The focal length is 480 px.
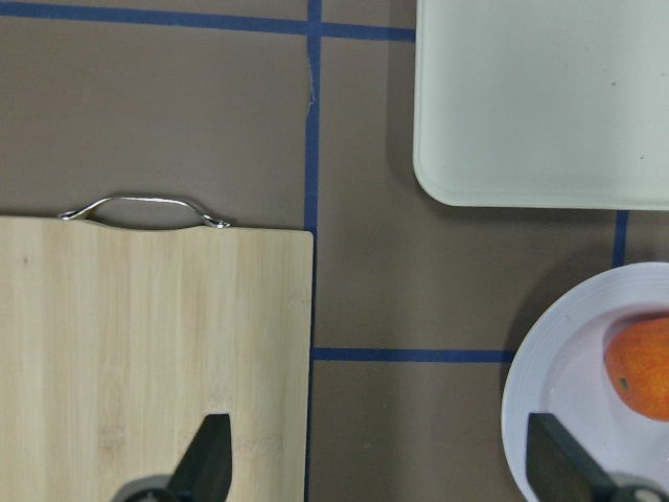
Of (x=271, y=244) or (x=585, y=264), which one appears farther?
(x=585, y=264)

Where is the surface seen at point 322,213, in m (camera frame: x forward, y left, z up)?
(0.372, 0.013, 0.028)

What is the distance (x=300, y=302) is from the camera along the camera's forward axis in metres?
0.369

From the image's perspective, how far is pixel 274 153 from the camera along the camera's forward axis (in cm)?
36.5

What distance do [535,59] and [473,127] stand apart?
0.071 m

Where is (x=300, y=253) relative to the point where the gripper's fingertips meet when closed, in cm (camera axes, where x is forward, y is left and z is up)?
(20.5, 4.1, 5.6)

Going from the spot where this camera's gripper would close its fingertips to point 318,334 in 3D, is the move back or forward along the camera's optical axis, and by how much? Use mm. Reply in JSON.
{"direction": "forward", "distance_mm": 219}

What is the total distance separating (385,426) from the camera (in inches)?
15.51

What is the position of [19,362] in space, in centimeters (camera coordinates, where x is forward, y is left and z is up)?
(36.0, 23.9, -8.4)

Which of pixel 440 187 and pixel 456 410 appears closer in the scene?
pixel 440 187

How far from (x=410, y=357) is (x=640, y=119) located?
10.36 inches

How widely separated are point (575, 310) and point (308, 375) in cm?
21.1

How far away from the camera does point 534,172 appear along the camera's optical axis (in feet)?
1.248

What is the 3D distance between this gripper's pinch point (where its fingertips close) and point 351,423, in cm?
24.4

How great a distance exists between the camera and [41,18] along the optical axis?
0.345 meters

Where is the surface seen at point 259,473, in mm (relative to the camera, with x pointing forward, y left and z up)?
(379, 62, -175)

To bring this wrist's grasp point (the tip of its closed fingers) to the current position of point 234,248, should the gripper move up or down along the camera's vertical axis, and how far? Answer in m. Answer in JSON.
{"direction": "up", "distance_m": 0.060}

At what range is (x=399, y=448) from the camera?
0.397 m

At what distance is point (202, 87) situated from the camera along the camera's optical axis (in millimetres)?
357

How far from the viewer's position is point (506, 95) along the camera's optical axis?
372 mm

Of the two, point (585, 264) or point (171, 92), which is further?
point (585, 264)

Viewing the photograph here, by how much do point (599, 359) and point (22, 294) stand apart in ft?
1.479

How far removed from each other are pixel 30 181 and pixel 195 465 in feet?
1.062

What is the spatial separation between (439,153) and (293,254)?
0.447ft

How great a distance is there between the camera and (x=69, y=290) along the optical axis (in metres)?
0.357
